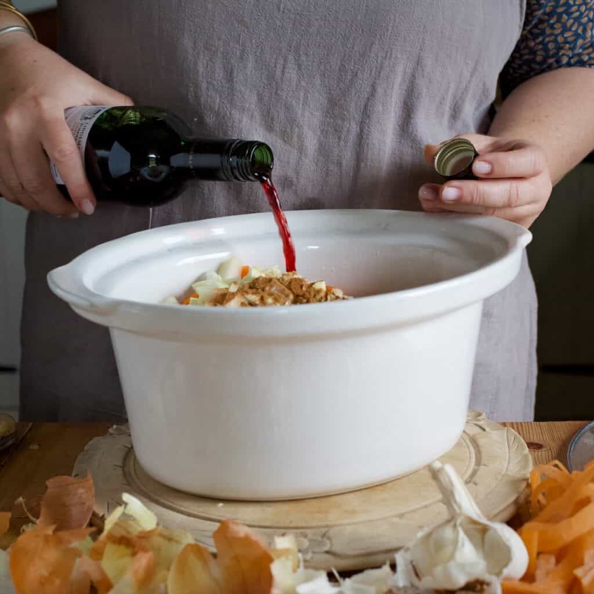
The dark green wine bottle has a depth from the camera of nine hundred fifty-four millimetres.
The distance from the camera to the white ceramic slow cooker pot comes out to seven hundred thirty-eight millimetres.
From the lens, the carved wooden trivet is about seven hundred seventy-four millimetres away.
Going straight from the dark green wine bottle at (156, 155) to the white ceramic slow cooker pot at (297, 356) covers two hundred eighty-four millimetres.
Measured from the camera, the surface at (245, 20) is nine hundred eighty-six millimetres away.
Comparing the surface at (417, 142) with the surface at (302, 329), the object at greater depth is the surface at (417, 142).
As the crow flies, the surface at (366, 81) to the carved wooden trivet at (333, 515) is three hundred ninety-eight millimetres.
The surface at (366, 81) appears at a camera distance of one thousand eight millimetres.
